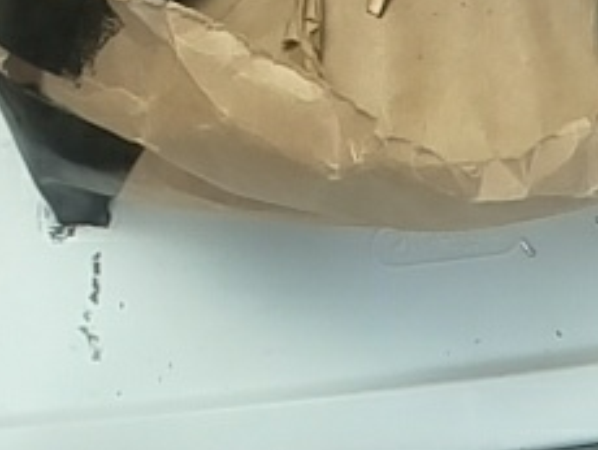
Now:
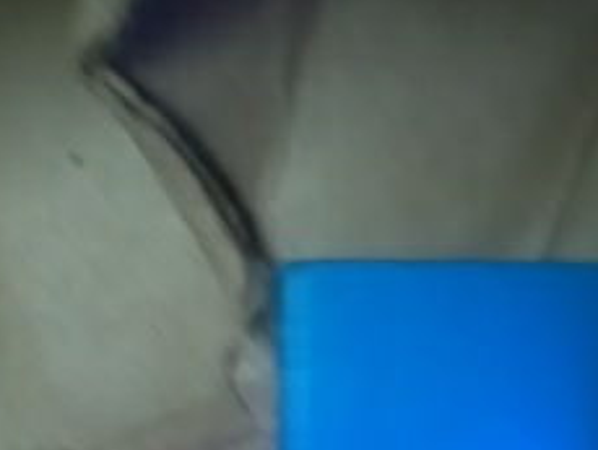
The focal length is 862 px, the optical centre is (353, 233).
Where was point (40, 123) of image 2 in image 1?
out of view
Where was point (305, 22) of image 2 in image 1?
out of view
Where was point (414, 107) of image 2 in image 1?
out of view
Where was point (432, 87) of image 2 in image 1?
out of view
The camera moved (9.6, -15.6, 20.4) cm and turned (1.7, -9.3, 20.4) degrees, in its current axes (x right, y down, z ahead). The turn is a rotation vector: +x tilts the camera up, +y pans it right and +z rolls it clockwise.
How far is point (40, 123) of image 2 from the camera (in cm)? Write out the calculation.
Match in image 1: out of view, so can't triangulate
Depth by eye ≈ 9.8 cm
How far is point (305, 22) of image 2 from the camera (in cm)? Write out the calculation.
Match in image 1: out of view, so can't triangulate
Depth by eye ≈ 8.8 cm
